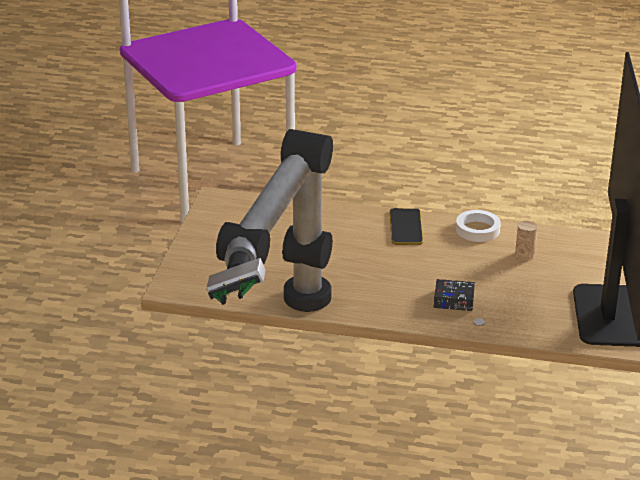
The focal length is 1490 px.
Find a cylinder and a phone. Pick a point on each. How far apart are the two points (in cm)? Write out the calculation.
Cylinder: at (526, 240), depth: about 338.0 cm
Phone: at (406, 226), depth: about 351.6 cm
Gap in the image plane: about 26.6 cm
Depth gap = 351.6 - 338.0 = 13.6 cm
Straight-line distance = sqrt(gap in the image plane^2 + depth gap^2) = sqrt(26.6^2 + 13.6^2) = 29.9 cm
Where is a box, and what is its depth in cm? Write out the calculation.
Position in the image: (454, 295)
Edge pixels: (435, 293), (473, 296)
Size in pixels = sqrt((473 - 435)^2 + (296 - 293)^2) = 38 px
Actual size: about 8.2 cm
Distance from the camera = focal length * actual size / size in pixels = 1490 * 8.2 / 38 = 321.5 cm
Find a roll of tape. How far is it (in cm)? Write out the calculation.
Position in the image: (478, 218)
Edge pixels: (456, 226), (499, 226)
Size in pixels = 499 - 456 = 43 px
Actual size: about 10.1 cm
Distance from the camera = focal length * actual size / size in pixels = 1490 * 10.1 / 43 = 350.0 cm
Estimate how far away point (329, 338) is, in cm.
416.9
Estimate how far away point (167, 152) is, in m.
5.063
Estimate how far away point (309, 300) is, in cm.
321.4
